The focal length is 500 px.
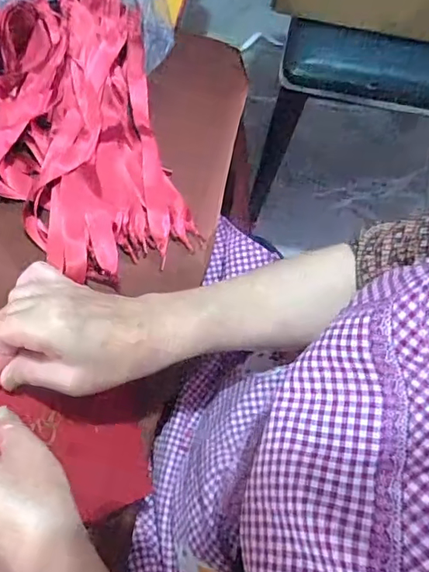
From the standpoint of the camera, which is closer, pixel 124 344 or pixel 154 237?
pixel 124 344

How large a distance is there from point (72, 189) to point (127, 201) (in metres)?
0.054

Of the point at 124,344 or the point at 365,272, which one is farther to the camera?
the point at 365,272

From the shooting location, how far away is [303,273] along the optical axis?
409mm

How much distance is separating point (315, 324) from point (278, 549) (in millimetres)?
166

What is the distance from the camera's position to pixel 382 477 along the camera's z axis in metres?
0.260

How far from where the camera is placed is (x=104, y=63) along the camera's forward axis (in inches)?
19.45

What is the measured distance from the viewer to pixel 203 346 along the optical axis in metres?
0.364

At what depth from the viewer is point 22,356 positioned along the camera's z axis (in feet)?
1.064

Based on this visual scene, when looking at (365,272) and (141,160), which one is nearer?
(365,272)

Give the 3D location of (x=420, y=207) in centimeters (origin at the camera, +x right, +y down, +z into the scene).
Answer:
(41.9, -17.1, 113.2)

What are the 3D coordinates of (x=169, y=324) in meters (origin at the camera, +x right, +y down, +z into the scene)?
(-0.035, 0.025, 0.343)

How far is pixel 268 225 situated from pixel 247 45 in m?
0.499

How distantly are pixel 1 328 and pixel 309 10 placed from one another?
59.5cm

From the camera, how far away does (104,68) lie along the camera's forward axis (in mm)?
496

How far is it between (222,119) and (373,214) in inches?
23.24

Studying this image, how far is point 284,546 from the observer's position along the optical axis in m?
0.270

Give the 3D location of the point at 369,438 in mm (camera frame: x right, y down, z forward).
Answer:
(76, 78, 276)

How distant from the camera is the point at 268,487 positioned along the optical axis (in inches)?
11.39

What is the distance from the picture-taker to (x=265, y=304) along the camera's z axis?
38.4cm

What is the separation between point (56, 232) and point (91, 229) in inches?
1.40

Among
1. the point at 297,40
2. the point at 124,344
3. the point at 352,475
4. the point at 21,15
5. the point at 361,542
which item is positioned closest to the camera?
the point at 361,542

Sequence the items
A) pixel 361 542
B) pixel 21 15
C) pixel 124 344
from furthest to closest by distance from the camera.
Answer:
pixel 21 15, pixel 124 344, pixel 361 542
